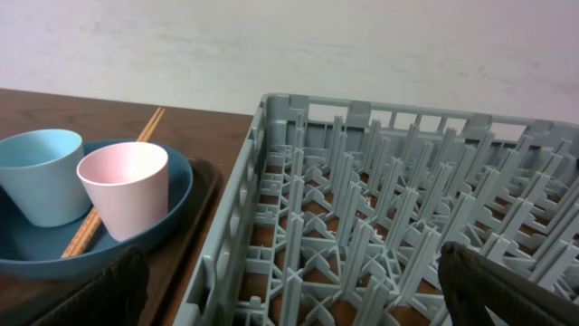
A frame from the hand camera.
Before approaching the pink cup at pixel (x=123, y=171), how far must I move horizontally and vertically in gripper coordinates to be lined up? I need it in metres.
To line the gripper up with the pink cup at pixel (x=123, y=171) in its own frame, it should move 0.171 m to the left and 0.064 m down.

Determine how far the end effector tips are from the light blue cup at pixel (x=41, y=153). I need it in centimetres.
33.3 cm.

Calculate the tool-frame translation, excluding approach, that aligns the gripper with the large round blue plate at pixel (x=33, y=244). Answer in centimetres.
The gripper should go 25.1 cm to the left and 12.2 cm down.

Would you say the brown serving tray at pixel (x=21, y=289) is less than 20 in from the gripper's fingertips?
yes

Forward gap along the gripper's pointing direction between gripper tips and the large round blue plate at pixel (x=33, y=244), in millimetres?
About 153 mm, forward only.

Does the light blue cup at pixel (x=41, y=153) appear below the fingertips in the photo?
No.

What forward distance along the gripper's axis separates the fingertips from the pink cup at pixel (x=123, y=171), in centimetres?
Around 19.9 cm forward.

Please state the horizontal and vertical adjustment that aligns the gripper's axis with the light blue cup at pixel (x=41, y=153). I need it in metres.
The in-plane displacement from the gripper axis to the light blue cup at pixel (x=41, y=153) amounts to 0.258 m to the left and 0.047 m down.

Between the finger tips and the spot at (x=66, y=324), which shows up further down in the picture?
In the picture, the spot at (x=66, y=324) appears further down.

